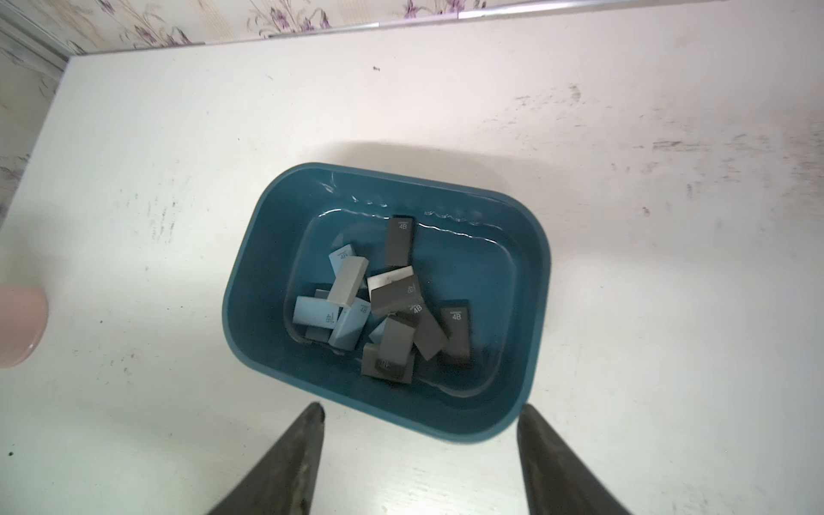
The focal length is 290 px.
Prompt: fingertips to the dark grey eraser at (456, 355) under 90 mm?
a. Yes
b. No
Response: b

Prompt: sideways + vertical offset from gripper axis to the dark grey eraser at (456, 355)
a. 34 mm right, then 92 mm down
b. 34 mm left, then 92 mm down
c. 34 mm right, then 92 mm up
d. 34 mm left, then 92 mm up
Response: a

